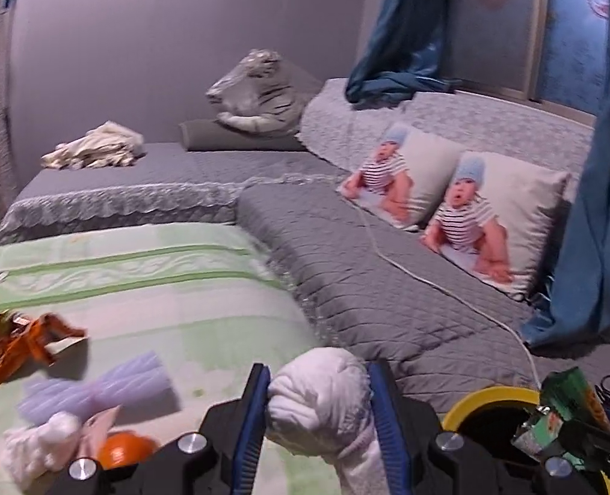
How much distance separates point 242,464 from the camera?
7.5 centimetres

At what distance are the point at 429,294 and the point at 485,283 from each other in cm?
22.7

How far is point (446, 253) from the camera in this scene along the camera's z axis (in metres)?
1.014

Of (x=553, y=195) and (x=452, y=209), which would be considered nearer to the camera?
(x=553, y=195)

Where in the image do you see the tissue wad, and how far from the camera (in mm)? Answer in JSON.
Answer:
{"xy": [319, 403], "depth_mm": 101}

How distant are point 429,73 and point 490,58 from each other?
0.354 metres

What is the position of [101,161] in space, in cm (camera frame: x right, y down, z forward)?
(-95.3, -42.3, 152.0)

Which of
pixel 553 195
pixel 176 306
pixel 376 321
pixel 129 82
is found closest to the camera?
pixel 176 306

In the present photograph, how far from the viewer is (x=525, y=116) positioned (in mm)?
1071

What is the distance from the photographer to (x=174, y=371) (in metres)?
0.338

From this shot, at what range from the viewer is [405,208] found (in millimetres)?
1184

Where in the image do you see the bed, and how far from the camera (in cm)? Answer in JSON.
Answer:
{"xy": [90, 307], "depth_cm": 41.0}

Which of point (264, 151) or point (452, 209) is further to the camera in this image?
point (264, 151)

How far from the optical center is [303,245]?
0.960 m

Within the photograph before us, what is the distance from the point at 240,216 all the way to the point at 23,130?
5.107 ft

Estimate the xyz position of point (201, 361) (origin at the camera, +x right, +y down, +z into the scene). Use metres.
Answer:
(-0.106, 0.114, 0.355)

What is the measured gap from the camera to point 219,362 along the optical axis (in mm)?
357

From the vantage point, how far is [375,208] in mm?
1252

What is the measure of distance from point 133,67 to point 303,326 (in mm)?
2031
